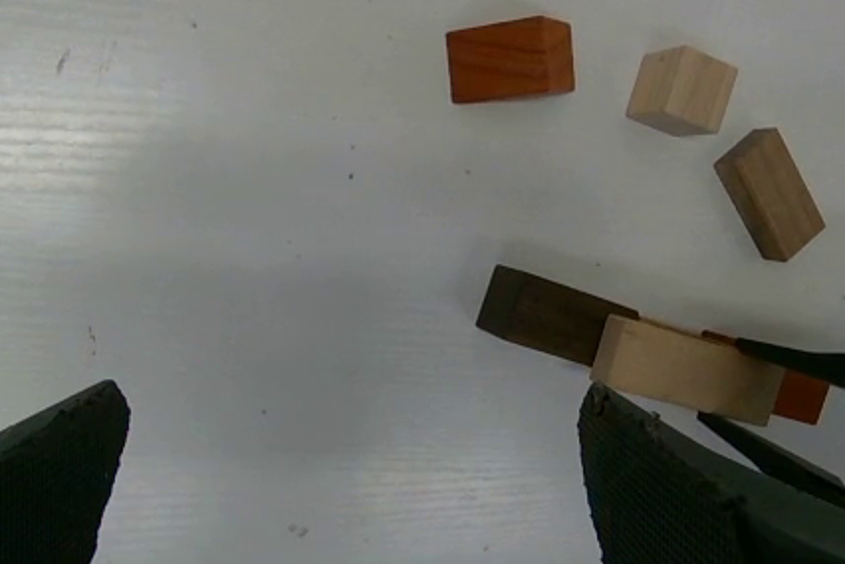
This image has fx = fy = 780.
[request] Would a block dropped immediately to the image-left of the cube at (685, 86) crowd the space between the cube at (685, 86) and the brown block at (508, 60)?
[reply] yes
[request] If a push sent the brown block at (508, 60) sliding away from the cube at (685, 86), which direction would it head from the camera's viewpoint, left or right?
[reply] left
